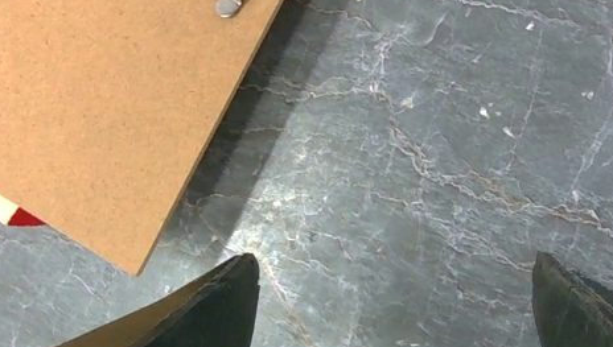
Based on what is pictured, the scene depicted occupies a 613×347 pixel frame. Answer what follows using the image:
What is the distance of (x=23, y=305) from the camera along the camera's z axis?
0.766ft

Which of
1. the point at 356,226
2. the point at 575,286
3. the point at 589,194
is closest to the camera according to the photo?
the point at 575,286

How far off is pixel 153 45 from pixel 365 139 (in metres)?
0.077

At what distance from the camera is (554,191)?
177 mm

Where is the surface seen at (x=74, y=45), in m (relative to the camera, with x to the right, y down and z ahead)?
(-0.078, -0.044, 0.212)

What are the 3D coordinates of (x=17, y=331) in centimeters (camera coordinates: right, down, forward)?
(-10.8, 6.1, 23.3)

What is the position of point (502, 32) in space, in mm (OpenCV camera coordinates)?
(66, -48, 188)

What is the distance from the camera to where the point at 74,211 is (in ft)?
0.666

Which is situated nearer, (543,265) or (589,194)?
(543,265)

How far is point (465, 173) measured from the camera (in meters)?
0.187

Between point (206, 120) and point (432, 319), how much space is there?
3.88 inches

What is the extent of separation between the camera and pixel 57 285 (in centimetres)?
23.0

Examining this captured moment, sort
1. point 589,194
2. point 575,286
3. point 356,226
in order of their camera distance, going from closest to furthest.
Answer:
point 575,286 → point 589,194 → point 356,226

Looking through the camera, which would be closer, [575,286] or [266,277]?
[575,286]

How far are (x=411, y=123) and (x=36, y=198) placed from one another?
0.130m

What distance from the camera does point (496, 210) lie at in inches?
7.17

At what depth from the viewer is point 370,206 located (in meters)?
0.195

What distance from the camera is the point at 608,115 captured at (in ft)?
0.572

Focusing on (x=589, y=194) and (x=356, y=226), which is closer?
(x=589, y=194)

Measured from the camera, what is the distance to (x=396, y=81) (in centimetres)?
19.7

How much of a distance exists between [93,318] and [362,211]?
10.9 centimetres

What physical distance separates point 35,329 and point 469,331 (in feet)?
0.535

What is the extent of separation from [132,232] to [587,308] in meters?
0.143
